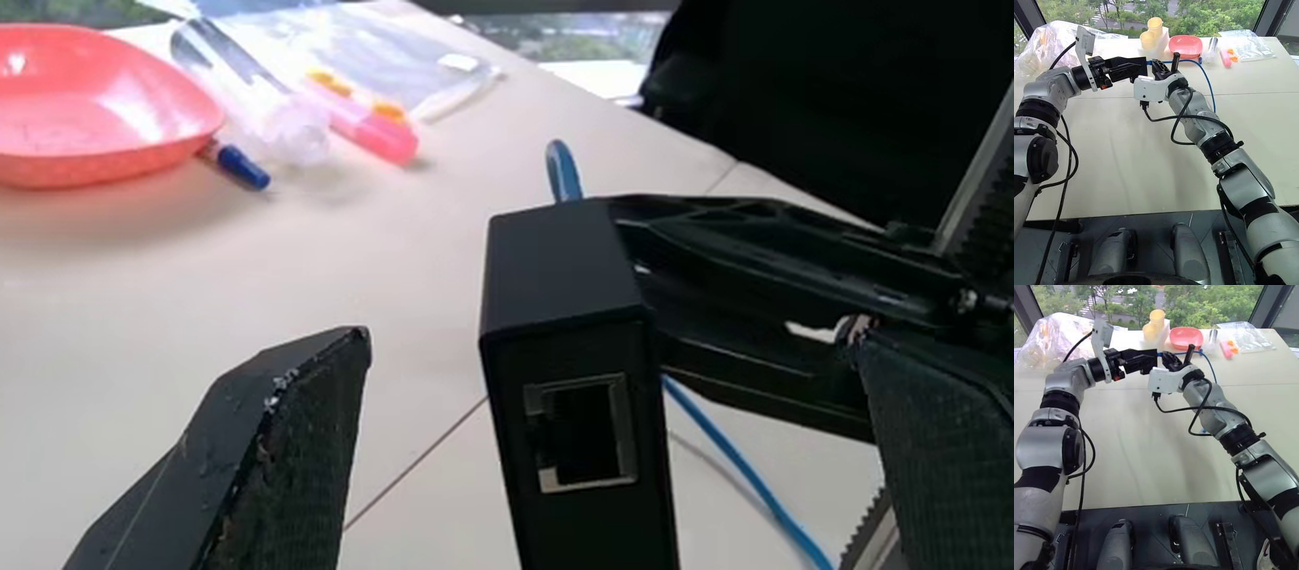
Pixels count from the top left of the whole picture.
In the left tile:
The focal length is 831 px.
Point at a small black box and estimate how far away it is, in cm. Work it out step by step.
Pixel: (576, 485)
Edge pixels: (504, 472), (666, 446)
Apparent size = sqrt((666 - 504)**2 + (472 - 446)**2) = 164 px
True size ~ 1.9 cm
Depth = focal length * true size / apparent size = 831 * 1.9 / 164 = 9.6 cm
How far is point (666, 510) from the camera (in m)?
0.098
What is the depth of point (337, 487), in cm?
8.7
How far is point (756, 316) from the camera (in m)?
0.125
